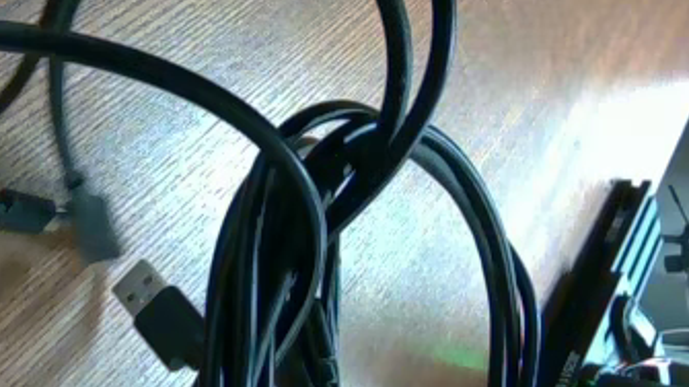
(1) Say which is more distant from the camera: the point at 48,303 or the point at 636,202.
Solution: the point at 636,202
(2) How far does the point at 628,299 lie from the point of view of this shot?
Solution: 453 mm
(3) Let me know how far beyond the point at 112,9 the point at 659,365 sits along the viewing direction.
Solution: 231 mm
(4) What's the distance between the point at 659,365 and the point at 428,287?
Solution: 178 mm
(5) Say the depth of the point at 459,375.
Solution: 352 mm
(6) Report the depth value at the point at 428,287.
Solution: 326 mm
